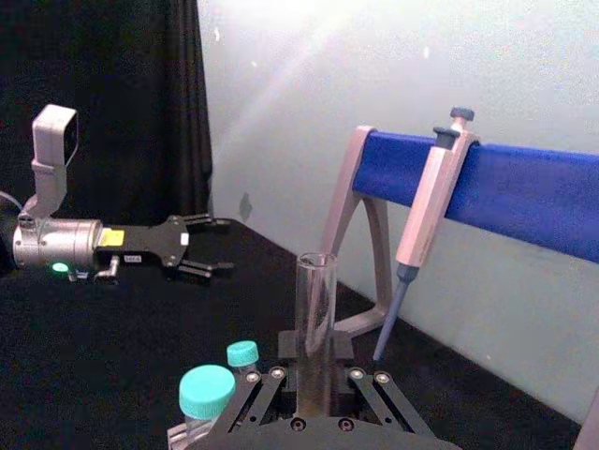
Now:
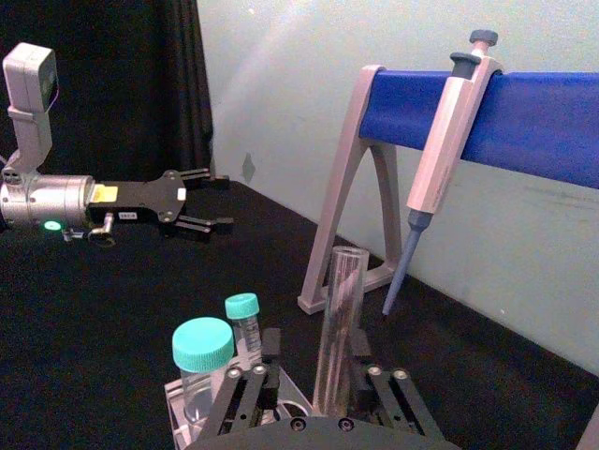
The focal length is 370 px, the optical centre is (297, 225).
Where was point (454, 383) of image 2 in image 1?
[442, 430]
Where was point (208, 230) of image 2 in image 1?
[209, 274]
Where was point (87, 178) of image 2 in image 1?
[96, 222]
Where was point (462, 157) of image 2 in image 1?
[446, 215]
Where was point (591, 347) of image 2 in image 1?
[573, 395]
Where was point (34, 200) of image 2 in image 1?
[45, 243]
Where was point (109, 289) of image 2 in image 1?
[107, 328]
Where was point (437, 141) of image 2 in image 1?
[423, 201]
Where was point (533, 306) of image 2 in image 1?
[517, 353]
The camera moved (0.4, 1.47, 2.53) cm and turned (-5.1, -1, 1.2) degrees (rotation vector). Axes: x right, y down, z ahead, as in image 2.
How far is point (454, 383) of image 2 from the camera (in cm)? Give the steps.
In image 1: (442, 430)
Lens distortion: small
Without the rotation = (442, 430) rotated by (5.1, 1, -1.2) degrees = (447, 387)
Parallax in x = 447 - 454 = -7 px, too small to triangulate
Estimated depth: about 34.0 cm
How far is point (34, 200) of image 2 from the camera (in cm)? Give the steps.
In image 1: (45, 243)
Lens distortion: small
Without the rotation = (45, 243) rotated by (5.1, 1, -1.2) degrees = (55, 215)
Parallax in x = 55 - 34 = 21 px
Pixels from centre = 55 - 297 = -242 px
Depth = (focal length * move right - pixels from centre * move ahead) / parallax = (370 * 0.4 - (-242) * 2.53) / 21 = (148 - (-612.26)) / 21 = 760.26 / 21 = 36.2 cm
